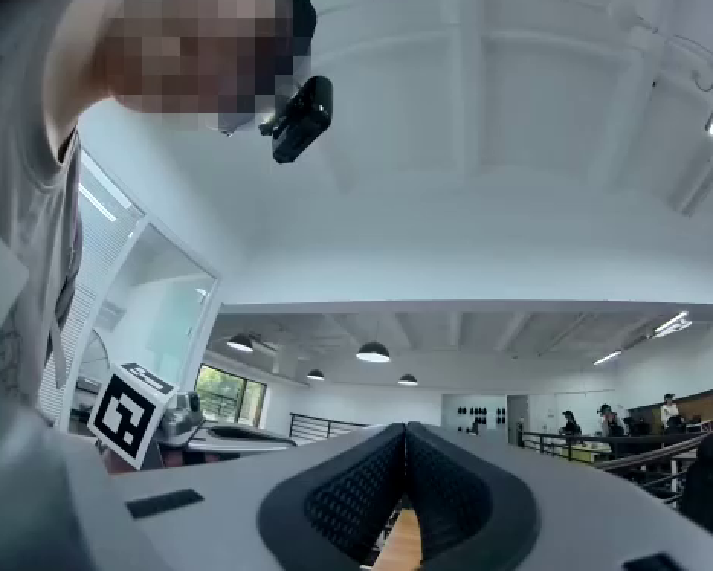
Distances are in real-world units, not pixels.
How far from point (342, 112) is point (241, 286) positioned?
80.82 inches

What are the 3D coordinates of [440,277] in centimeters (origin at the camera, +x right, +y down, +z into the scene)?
(63.7, -7.4, 169.9)

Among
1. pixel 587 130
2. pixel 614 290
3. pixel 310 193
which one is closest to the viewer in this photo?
pixel 614 290

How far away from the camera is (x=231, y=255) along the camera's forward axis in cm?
260.8

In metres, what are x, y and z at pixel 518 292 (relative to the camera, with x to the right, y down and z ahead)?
(1.146, 0.024, 1.400)

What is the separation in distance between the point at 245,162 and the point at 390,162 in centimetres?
166.4

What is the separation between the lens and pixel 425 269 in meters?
1.788

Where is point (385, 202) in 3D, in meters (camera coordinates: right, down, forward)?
(0.285, -0.887, 2.420)

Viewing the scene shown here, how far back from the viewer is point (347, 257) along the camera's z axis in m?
2.155

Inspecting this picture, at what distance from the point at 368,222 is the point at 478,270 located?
1.194 m

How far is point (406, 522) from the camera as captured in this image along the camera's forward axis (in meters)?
0.770

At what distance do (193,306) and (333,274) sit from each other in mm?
1490

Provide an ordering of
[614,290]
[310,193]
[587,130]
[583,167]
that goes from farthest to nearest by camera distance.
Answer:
[310,193] → [583,167] → [587,130] → [614,290]

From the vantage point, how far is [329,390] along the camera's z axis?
7242 millimetres

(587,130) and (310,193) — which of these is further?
(310,193)

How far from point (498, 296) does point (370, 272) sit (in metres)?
1.041

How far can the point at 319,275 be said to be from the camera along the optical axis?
7.049ft

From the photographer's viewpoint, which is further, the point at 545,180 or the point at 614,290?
the point at 545,180

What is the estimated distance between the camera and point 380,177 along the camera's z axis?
2672mm

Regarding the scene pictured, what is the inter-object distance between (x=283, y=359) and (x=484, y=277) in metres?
5.087

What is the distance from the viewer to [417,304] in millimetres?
1705

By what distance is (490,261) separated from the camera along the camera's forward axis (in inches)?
63.62

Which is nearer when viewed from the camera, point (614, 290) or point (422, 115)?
point (614, 290)
